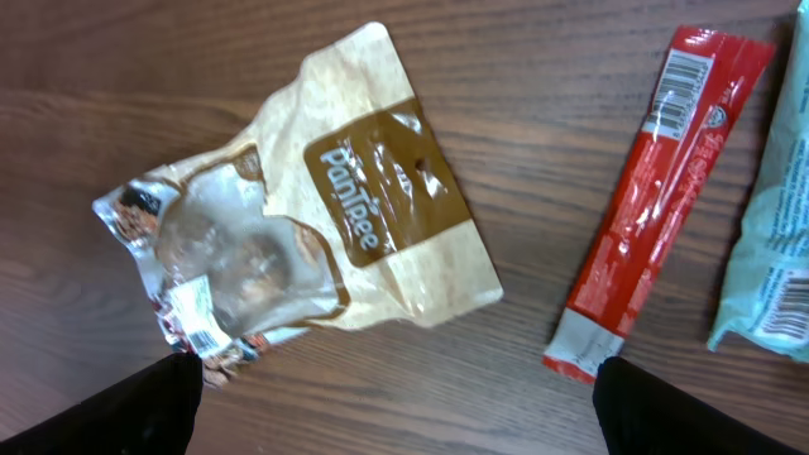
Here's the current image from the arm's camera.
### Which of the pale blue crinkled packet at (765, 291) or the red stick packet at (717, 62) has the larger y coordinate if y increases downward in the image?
The pale blue crinkled packet

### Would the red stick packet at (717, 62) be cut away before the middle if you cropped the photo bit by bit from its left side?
No

